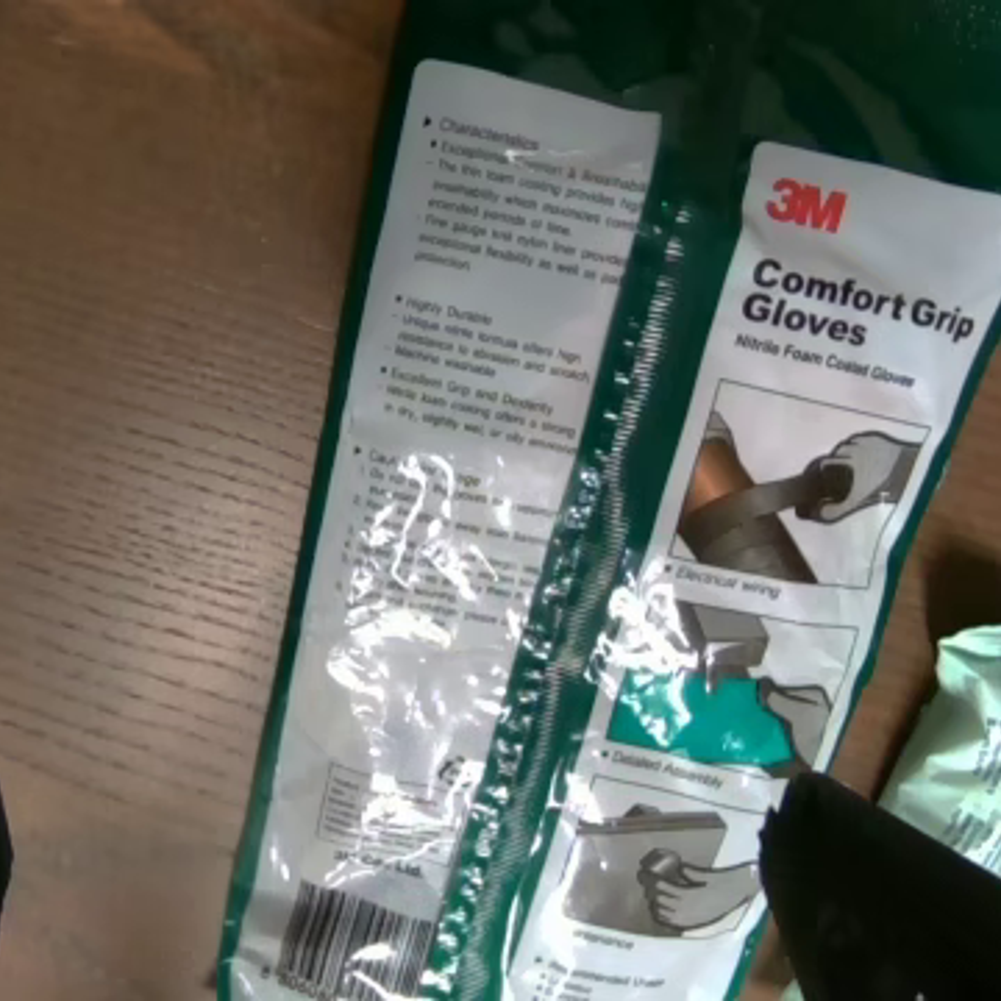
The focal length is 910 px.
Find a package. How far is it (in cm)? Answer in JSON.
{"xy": [715, 198], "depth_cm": 17.8}
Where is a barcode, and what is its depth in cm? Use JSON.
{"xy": [351, 946], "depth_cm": 22.9}
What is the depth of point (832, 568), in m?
0.20
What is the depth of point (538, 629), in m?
0.20
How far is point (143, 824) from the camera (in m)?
0.24
